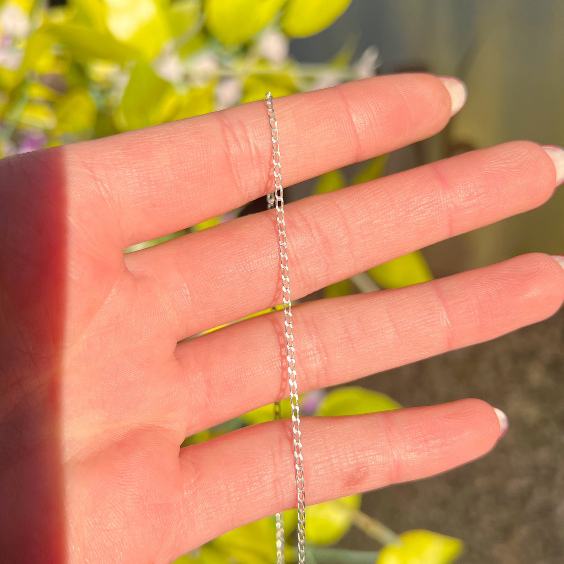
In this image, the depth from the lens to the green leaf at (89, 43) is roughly 8.6 inches.
